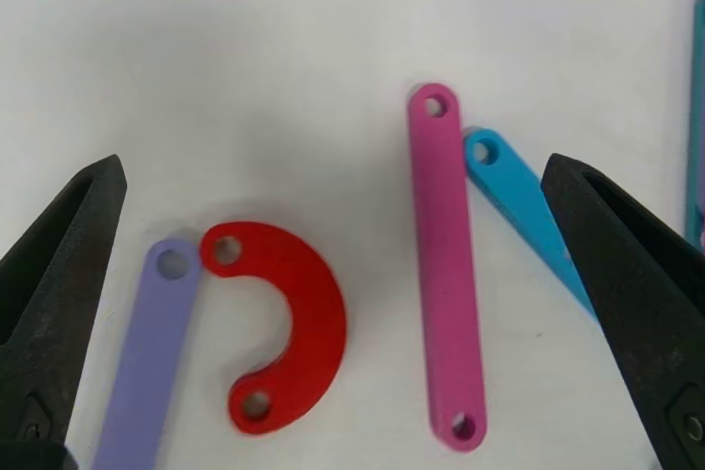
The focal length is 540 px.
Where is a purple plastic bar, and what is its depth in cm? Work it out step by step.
Location: (140, 396)
Endpoints: (119, 359), (175, 373)
Size in the image = sqrt((175 - 119)^2 + (373 - 359)^2) = 58 px
Actual size: about 1.8 cm
Distance = focal length * actual size / size in the image = 540 * 1.8 / 58 = 16.8 cm
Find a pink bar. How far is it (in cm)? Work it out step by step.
Location: (457, 415)
Endpoints: (432, 83), (460, 451)
Size in the image = sqrt((460 - 432)^2 + (451 - 83)^2) = 369 px
Actual size: about 13.0 cm
Distance = focal length * actual size / size in the image = 540 * 13.0 / 369 = 19.0 cm
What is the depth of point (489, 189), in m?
0.198
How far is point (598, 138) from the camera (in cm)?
21.7
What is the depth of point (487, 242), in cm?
20.2
